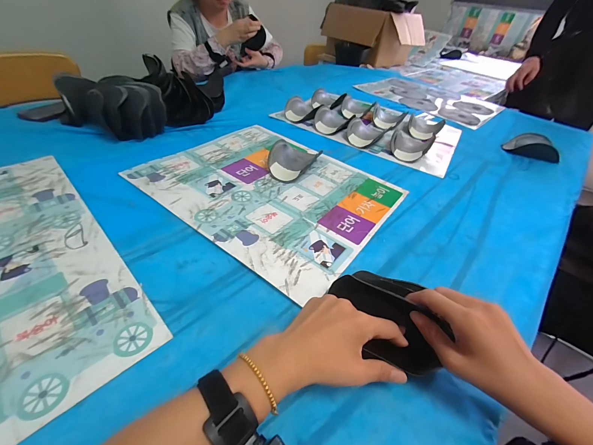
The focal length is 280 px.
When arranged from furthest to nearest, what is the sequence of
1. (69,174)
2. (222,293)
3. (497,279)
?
1. (69,174)
2. (497,279)
3. (222,293)

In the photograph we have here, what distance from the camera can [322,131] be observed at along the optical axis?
0.822m

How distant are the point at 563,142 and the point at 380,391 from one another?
1.185m

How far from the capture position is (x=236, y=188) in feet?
1.834

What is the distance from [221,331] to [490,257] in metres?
0.455

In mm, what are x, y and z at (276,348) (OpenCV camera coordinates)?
(-19, 120, 262)

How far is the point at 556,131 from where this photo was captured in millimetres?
1027

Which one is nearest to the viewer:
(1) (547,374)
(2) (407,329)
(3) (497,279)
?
(1) (547,374)

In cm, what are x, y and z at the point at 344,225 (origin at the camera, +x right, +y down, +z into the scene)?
(8.7, 0.5, 50.1)

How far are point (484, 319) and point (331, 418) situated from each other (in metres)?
0.178

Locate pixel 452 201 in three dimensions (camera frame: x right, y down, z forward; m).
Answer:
(0.343, -0.046, 0.605)

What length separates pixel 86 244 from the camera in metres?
0.415

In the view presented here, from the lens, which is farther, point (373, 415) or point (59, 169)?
point (59, 169)

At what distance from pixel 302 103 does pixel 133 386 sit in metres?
0.907

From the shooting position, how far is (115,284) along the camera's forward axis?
0.369 meters

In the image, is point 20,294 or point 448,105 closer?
point 20,294

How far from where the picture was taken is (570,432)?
8.72 inches

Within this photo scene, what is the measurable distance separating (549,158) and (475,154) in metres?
0.220

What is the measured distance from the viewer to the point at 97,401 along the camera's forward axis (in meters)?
0.272

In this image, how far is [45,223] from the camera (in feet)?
1.432

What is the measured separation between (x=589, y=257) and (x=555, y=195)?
20.7 cm

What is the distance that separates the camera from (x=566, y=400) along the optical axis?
0.236m
